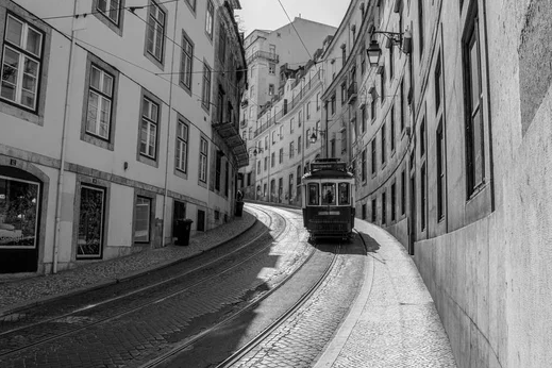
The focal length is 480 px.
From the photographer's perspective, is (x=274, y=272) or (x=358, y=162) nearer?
(x=274, y=272)

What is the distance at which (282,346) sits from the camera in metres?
6.44

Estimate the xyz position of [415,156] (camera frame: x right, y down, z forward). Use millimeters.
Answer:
(4039, -786, 13800)

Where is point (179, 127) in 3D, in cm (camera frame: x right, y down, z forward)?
(-388, -228, 1942)

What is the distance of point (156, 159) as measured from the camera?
17.0 metres

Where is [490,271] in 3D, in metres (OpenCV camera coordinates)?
(1.49, 0.61, 3.28)

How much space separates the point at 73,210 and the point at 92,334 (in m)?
6.28

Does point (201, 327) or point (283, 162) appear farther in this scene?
point (283, 162)

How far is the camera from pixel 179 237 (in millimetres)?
17351

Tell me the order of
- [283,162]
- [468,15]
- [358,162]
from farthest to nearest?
[283,162]
[358,162]
[468,15]

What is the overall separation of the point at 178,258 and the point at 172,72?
7.70 metres

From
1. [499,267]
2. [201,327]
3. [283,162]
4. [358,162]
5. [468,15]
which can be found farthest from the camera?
[283,162]

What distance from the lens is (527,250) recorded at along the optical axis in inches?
82.9

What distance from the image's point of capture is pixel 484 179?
4.40m

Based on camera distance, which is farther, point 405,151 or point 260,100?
point 260,100

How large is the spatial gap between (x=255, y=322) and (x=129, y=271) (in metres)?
5.52

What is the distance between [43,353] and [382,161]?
2067cm

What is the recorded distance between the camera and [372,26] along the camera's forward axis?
1146 inches

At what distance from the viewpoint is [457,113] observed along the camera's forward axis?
5962mm

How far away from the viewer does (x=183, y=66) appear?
1975cm

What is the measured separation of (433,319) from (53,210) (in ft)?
28.7

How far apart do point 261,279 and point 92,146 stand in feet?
19.1

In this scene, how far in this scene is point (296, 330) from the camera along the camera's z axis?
7282 millimetres
